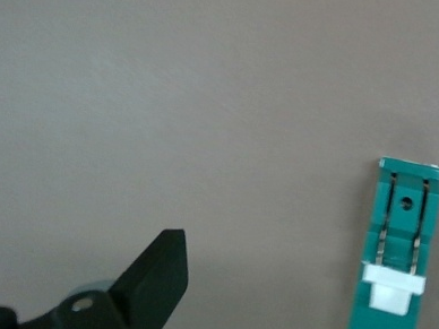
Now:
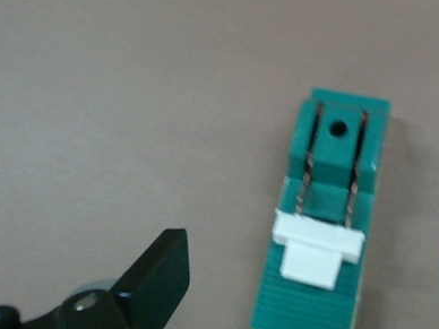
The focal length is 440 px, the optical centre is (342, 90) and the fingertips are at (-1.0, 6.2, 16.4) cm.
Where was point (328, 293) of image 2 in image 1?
[401, 316]
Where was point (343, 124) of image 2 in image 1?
[409, 200]
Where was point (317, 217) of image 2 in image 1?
[392, 263]
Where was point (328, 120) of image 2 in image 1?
[399, 197]
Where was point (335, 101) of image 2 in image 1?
[401, 169]
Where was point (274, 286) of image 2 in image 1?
[363, 308]
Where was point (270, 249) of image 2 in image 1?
[360, 284]
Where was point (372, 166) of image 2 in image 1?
[432, 232]
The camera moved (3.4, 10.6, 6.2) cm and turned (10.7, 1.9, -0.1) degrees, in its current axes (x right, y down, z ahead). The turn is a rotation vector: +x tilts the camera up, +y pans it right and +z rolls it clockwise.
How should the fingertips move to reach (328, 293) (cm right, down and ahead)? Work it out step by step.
Same point in image 1: (401, 316)
Lens distortion: small
Corrected for the turn = (401, 316) rotated by (-10.7, -1.9, 0.1) degrees = (392, 431)
Disparity in y = 431 - 293 = 138 px
Pixels from centre = 431 - 90 = 341 px
Depth = (focal length * move down - pixels from centre * move ahead) / disparity = (440 * 10.6 - 341 * 6.2) / 138 = (4664 - 2114.2) / 138 = 2549.8 / 138 = 18.5 cm
Right of the camera = (x - centre x) * depth / focal length = (328 - 342) * 18.5 / 440 = -0.6 cm
Down from the camera = (y - centre y) * depth / focal length = (293 - 90) * 18.5 / 440 = 8.5 cm
From the fingertips = (right, down, depth) - fingertips = (-0.6, 8.5, 18.5) - (-1.0, 6.2, 16.4) = (0.4, 2.3, 2.1) cm
Between the fingers? no
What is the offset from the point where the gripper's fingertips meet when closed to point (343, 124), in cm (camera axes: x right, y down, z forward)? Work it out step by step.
Same point in image 1: (409, 200)
Lens distortion: small
Corrected for the turn = (409, 200) rotated by (-10.7, -1.9, 0.1) degrees = (398, 292)
Disparity in y = 292 - 124 = 168 px
Pixels from centre = 292 - 90 = 202 px
Depth = (focal length * move down - pixels from centre * move ahead) / disparity = (440 * 10.6 - 202 * 6.2) / 168 = (4664 - 1252.4) / 168 = 3411.6 / 168 = 20.3 cm
Right of the camera = (x - centre x) * depth / focal length = (343 - 342) * 20.3 / 440 = 0.0 cm
Down from the camera = (y - centre y) * depth / focal length = (124 - 90) * 20.3 / 440 = 1.6 cm
From the fingertips = (right, down, depth) - fingertips = (0.0, 1.6, 20.3) - (-1.0, 6.2, 16.4) = (1.0, -4.6, 3.9) cm
Between the fingers? no
